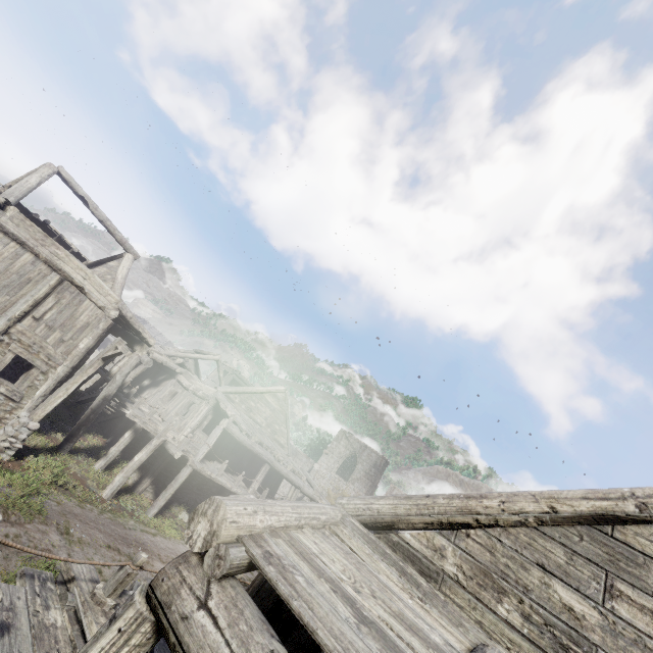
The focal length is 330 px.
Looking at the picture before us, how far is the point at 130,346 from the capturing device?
15.2 m

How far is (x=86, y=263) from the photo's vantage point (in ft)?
60.3

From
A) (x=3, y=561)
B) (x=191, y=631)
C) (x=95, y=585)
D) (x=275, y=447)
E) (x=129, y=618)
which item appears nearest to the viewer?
(x=191, y=631)

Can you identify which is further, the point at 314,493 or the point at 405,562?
the point at 314,493

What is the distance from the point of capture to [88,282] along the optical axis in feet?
42.0

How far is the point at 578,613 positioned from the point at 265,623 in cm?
336

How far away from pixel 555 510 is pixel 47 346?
1555 cm

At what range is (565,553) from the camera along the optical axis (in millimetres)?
3785

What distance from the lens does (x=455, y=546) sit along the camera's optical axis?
13.8ft

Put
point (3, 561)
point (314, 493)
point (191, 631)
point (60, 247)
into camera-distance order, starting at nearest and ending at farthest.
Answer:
point (191, 631) → point (3, 561) → point (314, 493) → point (60, 247)

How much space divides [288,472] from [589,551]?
19.1 metres

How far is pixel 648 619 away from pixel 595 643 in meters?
0.57

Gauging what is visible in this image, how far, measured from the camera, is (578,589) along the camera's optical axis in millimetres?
3576

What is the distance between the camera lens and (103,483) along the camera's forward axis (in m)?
13.8

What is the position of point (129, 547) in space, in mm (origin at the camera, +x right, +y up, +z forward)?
(-6510, -7284, 10766)

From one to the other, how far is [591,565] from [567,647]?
2.75ft

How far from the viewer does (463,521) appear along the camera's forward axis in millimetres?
4289

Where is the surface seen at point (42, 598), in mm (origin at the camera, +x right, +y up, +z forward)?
(-3974, -3803, 4566)

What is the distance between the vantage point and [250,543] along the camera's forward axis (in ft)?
9.57

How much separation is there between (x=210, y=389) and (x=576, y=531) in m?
18.0

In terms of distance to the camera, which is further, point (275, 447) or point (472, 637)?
point (275, 447)

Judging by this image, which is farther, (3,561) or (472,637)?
(3,561)

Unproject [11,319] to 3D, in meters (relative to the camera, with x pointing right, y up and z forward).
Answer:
(-10.79, 0.23, 11.20)
